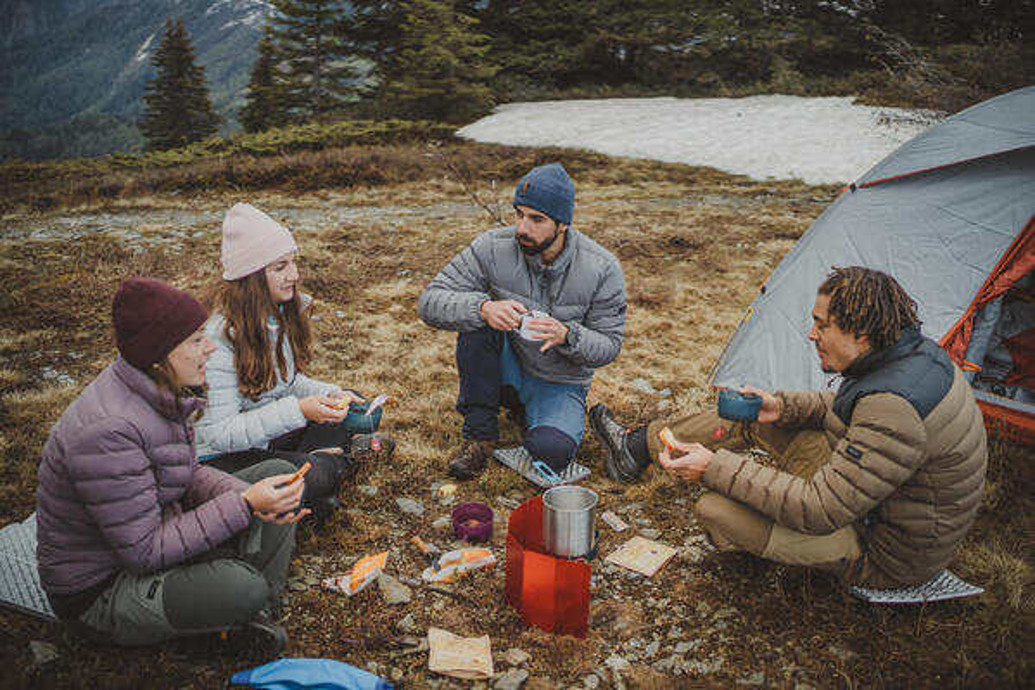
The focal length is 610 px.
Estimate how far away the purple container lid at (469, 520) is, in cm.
320.3
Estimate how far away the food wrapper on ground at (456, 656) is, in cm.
238.9
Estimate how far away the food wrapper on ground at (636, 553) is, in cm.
307.4
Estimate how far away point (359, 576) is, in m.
2.797
